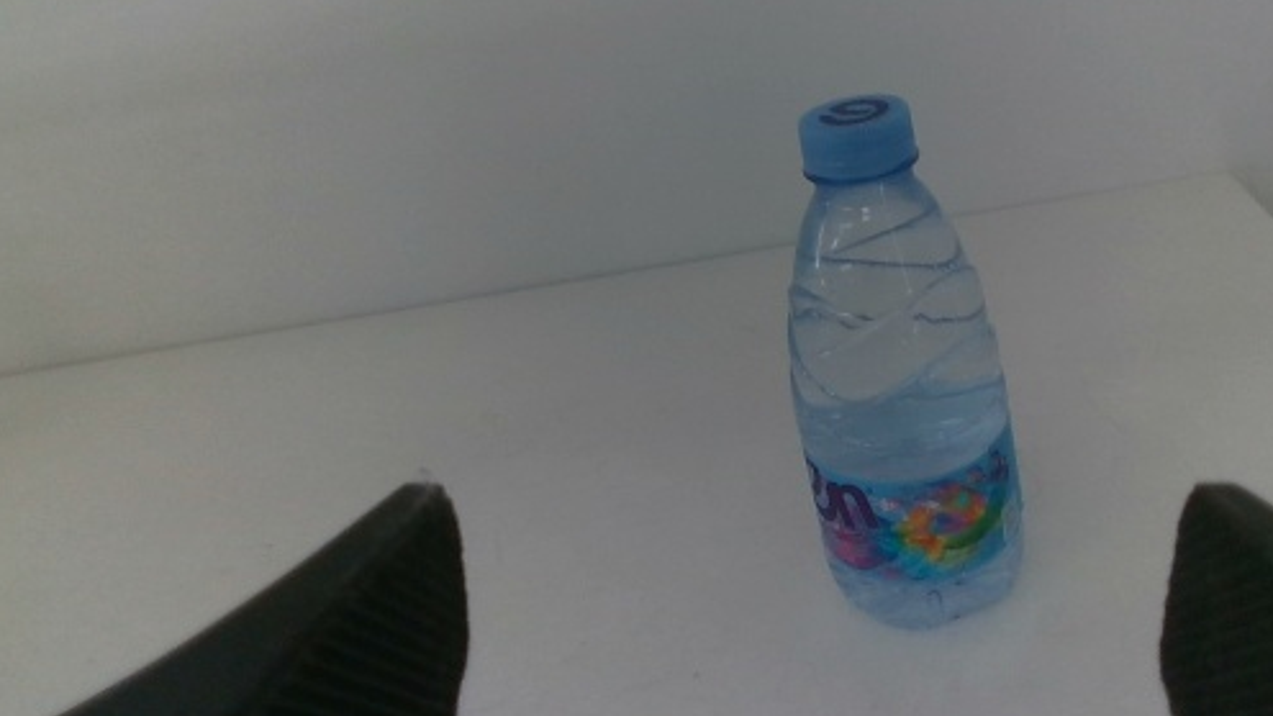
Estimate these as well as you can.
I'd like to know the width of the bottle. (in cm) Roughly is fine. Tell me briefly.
Looks like 6 cm.
